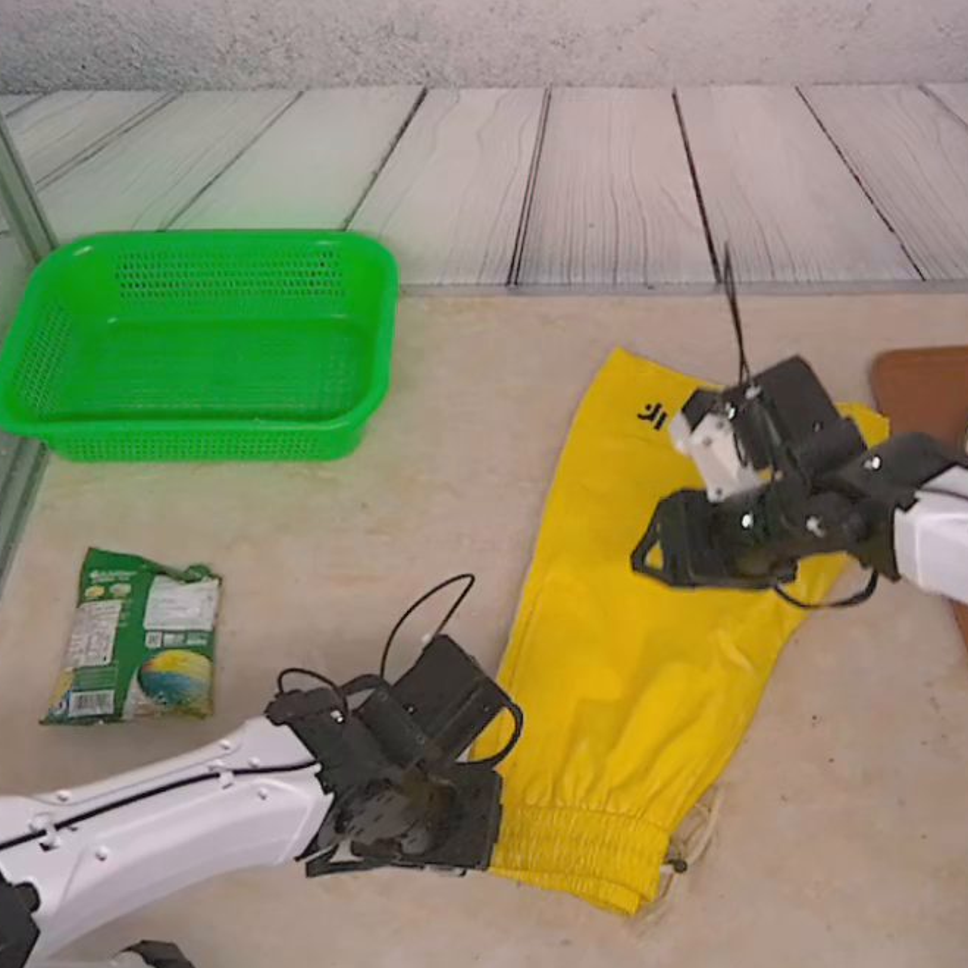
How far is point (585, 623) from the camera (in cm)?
93.5
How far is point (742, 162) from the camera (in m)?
1.140
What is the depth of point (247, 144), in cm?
112.9
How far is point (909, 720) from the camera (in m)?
0.925
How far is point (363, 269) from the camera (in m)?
1.183
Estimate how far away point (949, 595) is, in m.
0.598
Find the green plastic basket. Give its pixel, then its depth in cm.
(113, 345), 118.0 cm
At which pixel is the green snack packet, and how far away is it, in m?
(144, 638), 0.936 m
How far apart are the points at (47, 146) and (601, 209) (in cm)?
57.1
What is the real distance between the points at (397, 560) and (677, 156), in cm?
49.5
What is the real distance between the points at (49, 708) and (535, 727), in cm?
40.0
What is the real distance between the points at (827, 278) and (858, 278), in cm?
3.7
